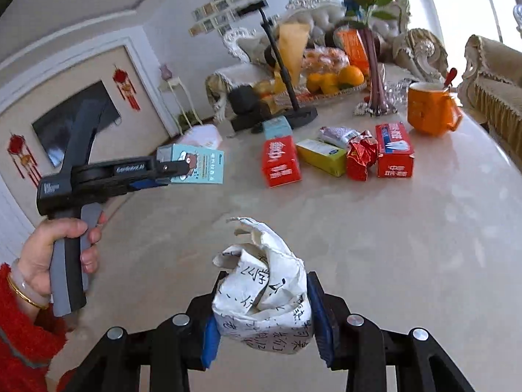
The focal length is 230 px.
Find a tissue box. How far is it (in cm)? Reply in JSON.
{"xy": [322, 155], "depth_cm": 29.1}
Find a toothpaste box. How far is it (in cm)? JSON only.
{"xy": [206, 162], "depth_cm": 28.6}
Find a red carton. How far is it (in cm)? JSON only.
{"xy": [395, 149], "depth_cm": 23.2}
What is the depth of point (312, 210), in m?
0.26
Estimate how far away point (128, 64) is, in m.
2.32
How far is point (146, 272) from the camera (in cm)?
27.2
